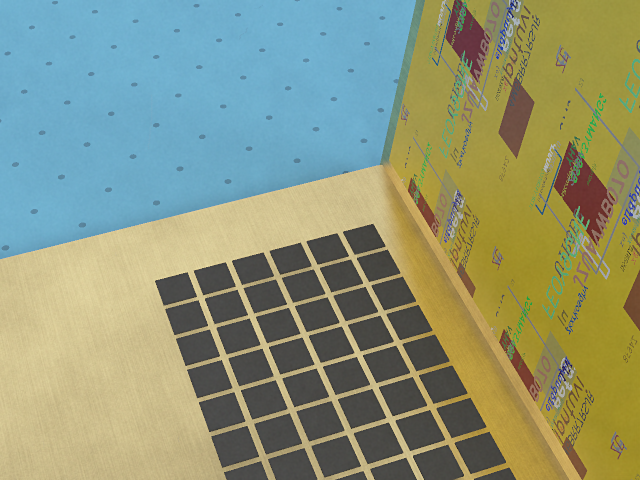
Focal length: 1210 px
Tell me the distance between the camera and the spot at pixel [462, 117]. About 54.0 centimeters from the camera.
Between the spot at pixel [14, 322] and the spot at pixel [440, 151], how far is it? approx 21.2 centimeters
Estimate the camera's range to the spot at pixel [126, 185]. Depth: 64.0 centimeters.
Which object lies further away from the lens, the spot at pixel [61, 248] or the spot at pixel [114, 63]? The spot at pixel [114, 63] is the farther one.
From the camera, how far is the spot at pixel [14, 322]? Somewhere near 55.8 centimeters.
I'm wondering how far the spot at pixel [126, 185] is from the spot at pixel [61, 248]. It's about 6.4 centimeters.
